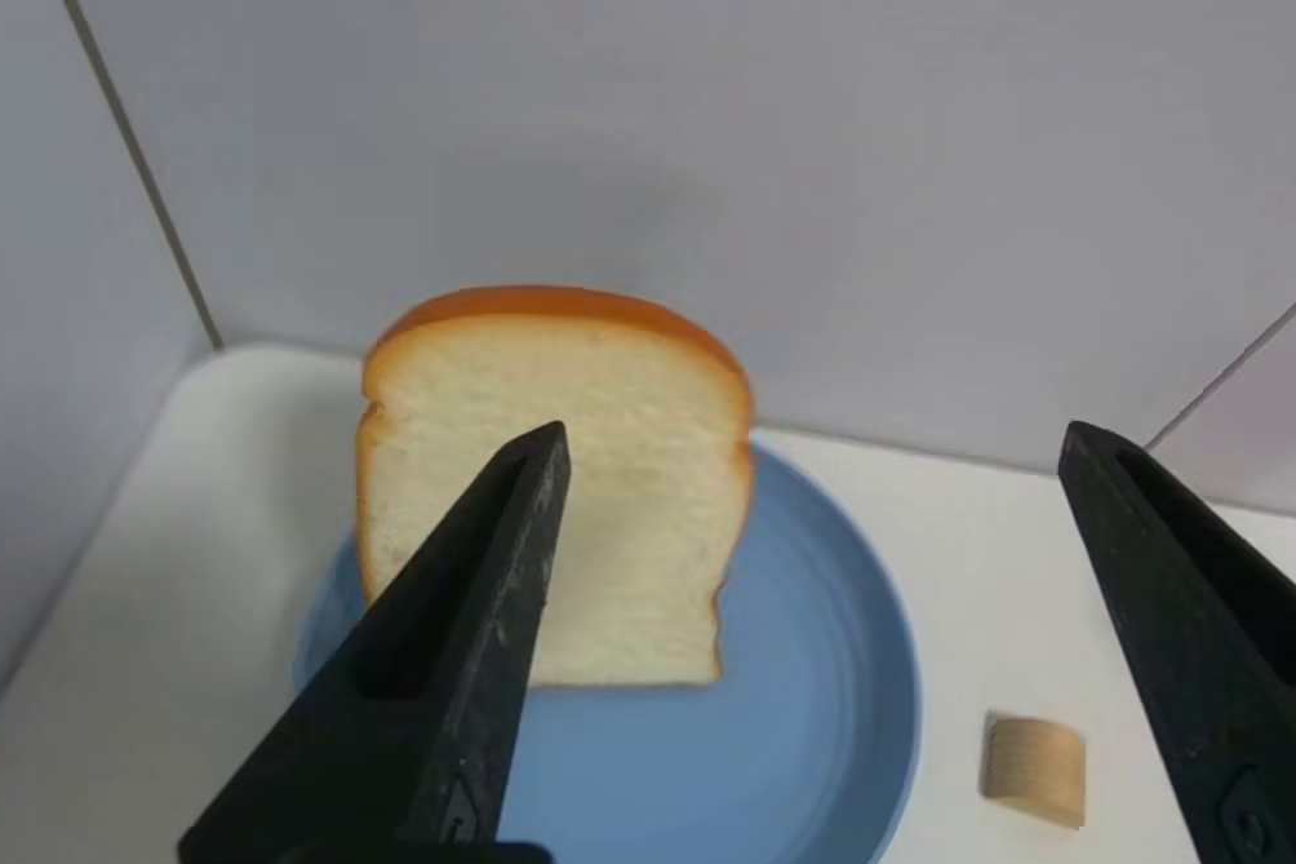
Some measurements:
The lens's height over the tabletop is 0.285 m.
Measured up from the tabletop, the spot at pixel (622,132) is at 0.126 m.
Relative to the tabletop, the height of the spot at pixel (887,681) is 0.019 m.
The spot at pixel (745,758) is 0.000 m above the tabletop.
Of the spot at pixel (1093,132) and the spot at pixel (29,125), the spot at pixel (29,125) is lower.
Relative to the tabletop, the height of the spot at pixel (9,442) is 0.052 m.
